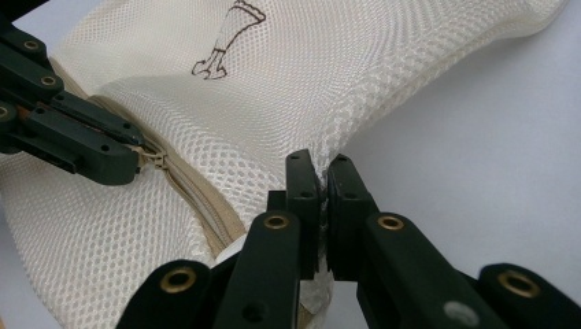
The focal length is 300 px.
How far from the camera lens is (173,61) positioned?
251 millimetres

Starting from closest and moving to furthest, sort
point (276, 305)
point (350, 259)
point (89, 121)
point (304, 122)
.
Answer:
point (276, 305) < point (350, 259) < point (89, 121) < point (304, 122)

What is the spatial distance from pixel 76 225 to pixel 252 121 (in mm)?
109

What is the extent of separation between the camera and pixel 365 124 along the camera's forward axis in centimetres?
10.8

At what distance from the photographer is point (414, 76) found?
0.359ft

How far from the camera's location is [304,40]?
0.672 feet

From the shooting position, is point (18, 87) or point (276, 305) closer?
point (276, 305)

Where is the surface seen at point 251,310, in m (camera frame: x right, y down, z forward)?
(-0.006, 0.024, 0.049)

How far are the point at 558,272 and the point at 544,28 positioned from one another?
0.158 metres

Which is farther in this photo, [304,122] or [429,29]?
[304,122]

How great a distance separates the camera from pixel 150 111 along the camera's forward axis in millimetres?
163

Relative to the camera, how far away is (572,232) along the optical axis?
0.131 metres

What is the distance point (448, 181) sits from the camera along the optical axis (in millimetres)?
156

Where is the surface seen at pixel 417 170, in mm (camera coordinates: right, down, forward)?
(70, 4, 163)

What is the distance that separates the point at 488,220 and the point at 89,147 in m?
0.170

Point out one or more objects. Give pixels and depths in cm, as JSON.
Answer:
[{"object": "small brown line drawing", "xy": [229, 37], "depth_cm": 23.1}]

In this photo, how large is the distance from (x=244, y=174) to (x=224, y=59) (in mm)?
145

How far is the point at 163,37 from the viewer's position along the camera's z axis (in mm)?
266
